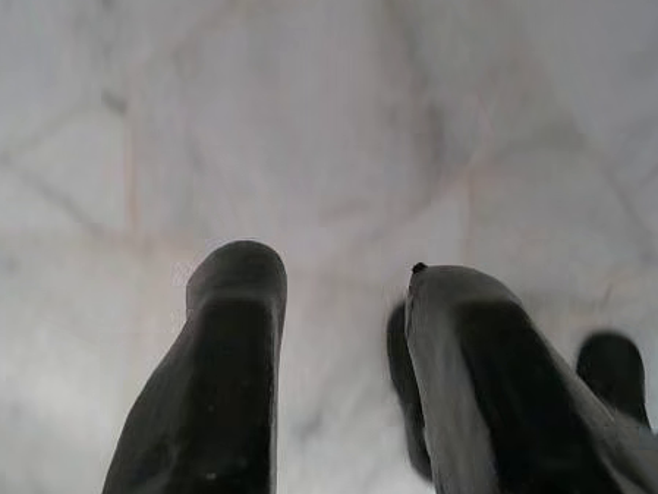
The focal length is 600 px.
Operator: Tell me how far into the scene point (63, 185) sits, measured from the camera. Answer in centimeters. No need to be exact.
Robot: 68 centimeters
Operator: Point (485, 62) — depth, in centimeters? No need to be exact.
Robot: 70 centimeters
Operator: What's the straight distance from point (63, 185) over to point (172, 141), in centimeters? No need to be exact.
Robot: 14 centimeters
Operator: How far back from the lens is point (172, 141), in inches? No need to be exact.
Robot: 27 inches
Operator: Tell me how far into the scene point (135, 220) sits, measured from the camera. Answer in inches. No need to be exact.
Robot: 27 inches
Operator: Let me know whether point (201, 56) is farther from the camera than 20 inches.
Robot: yes
